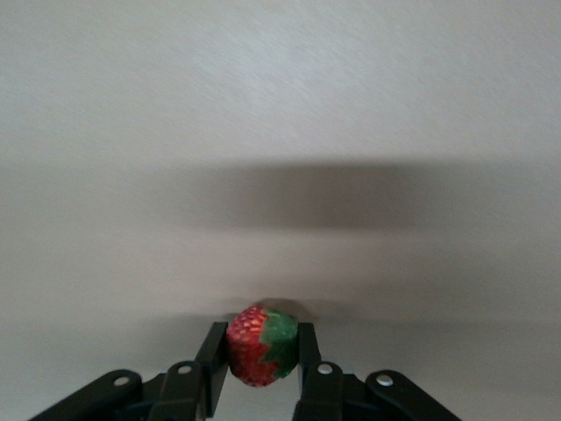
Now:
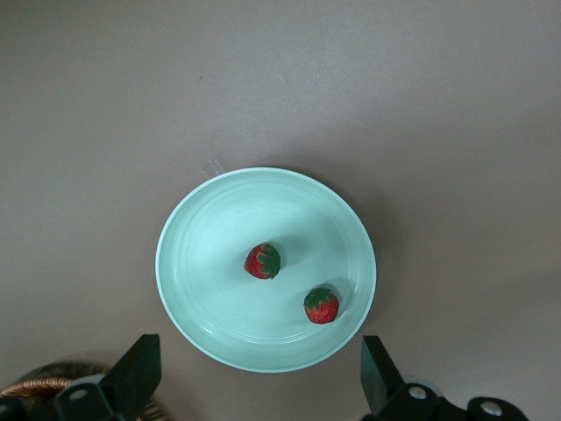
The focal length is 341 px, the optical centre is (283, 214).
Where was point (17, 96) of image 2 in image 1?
out of view
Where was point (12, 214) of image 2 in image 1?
out of view
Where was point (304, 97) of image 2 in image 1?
out of view
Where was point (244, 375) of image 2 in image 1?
out of view
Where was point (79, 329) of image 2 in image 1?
out of view
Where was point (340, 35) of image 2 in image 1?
out of view
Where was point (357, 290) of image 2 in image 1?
out of view
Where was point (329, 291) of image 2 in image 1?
out of view
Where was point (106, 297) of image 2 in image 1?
out of view
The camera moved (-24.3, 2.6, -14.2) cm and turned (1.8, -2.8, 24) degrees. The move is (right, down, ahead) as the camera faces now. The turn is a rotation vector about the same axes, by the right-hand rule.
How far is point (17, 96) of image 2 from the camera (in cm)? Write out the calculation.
In image 1: out of view, so can't triangulate
Depth by eye ≈ 30.0 cm
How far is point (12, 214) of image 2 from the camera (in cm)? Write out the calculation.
In image 1: out of view, so can't triangulate
Depth by eye ≈ 32.8 cm
